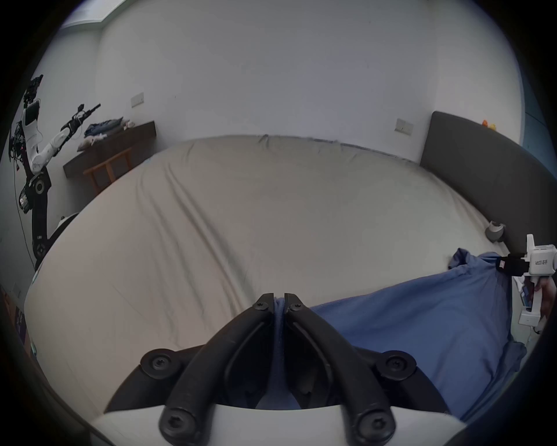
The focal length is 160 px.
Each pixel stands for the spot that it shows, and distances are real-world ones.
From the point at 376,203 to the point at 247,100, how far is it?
3.344ft

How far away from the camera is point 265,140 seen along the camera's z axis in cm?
92.9

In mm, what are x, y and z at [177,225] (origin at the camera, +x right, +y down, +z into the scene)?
(-223, 4, 320)

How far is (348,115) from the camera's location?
35.68 inches

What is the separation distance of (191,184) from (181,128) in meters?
0.952

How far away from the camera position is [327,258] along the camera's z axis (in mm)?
271

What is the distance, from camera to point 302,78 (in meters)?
0.780

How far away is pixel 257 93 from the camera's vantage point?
0.863 metres

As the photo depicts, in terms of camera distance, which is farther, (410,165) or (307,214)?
(410,165)

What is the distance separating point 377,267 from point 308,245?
13.5cm

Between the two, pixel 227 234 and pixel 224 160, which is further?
pixel 224 160

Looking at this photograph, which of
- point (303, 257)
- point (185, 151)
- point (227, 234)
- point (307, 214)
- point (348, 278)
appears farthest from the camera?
point (185, 151)

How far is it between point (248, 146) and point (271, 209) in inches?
23.44

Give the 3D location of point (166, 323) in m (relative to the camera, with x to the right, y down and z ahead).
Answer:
(-0.154, 0.137, 0.166)

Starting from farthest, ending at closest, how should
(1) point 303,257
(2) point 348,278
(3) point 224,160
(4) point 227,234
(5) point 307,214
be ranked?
(3) point 224,160 → (5) point 307,214 → (4) point 227,234 → (1) point 303,257 → (2) point 348,278

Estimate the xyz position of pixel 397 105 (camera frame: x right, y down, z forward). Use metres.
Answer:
(0.863, -0.859, 0.781)

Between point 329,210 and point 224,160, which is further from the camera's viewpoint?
point 224,160

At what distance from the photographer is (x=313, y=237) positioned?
0.311m

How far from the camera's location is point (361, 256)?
276mm

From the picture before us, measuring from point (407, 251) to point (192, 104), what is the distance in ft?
4.695

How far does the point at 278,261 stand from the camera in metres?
0.265

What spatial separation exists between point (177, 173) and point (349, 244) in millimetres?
632

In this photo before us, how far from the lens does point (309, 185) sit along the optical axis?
0.476m
